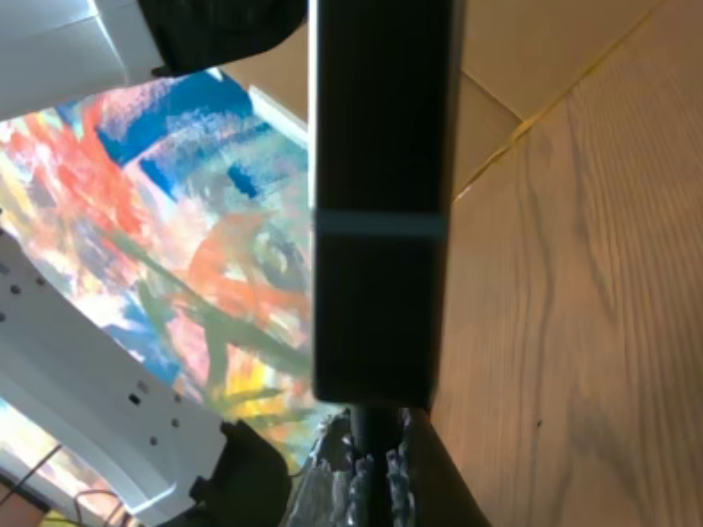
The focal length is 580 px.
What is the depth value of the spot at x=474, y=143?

77.4 cm

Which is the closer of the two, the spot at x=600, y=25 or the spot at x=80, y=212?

the spot at x=600, y=25

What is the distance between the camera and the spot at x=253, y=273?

100.6 cm

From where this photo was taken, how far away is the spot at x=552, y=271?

47.9 cm

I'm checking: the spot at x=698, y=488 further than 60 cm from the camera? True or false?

false

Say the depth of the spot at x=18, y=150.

96.4 cm

